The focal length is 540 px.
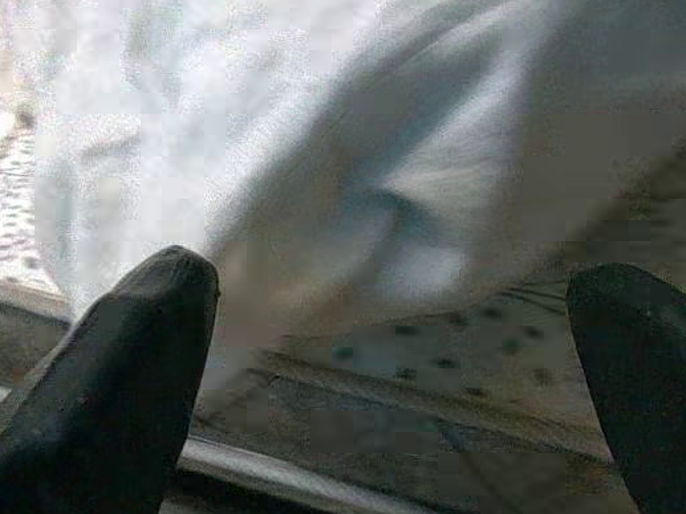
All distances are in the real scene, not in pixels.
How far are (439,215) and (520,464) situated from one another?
0.138 m

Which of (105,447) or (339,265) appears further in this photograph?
(339,265)

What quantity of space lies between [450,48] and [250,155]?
0.139 feet

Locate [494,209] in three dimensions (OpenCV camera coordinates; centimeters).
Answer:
(3.1, -1.0, 11.1)

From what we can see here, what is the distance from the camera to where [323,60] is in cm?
10.0

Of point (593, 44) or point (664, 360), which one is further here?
point (593, 44)

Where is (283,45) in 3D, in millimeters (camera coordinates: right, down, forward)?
(-11, -41, 105)

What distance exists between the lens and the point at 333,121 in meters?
0.098

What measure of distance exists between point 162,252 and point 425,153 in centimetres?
5.2

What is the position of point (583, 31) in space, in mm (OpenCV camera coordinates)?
(50, -47, 110)

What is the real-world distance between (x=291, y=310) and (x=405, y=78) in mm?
52

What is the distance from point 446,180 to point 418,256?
0.69 inches

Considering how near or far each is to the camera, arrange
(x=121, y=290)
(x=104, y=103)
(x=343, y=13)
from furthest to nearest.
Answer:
(x=104, y=103)
(x=343, y=13)
(x=121, y=290)

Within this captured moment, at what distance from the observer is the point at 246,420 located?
0.238m

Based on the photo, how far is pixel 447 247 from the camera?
0.113 m

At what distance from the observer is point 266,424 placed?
23.5 cm

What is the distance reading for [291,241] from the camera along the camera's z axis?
106mm

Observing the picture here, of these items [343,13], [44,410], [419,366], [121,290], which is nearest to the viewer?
[44,410]

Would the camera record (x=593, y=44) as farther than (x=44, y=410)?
Yes

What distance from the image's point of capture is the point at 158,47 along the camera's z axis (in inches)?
5.12

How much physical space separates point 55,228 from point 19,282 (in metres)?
0.139

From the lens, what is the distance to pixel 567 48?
108mm

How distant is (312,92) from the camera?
0.321 ft
